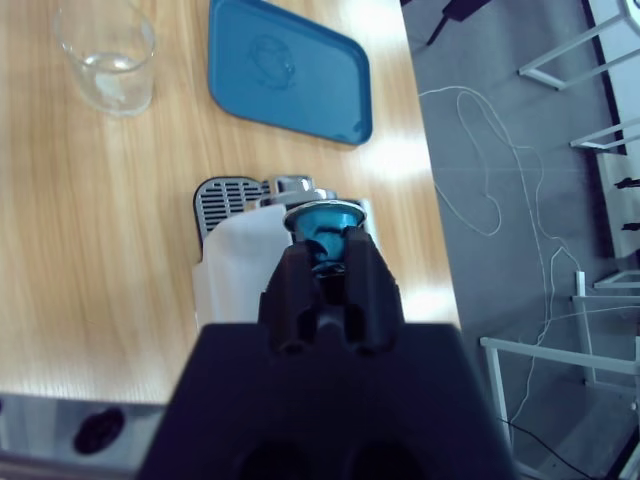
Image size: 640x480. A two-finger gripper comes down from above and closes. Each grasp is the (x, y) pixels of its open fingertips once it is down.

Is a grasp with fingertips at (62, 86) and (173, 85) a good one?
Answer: No

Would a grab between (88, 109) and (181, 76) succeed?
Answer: No

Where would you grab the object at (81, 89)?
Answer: [[64, 77], [168, 61]]

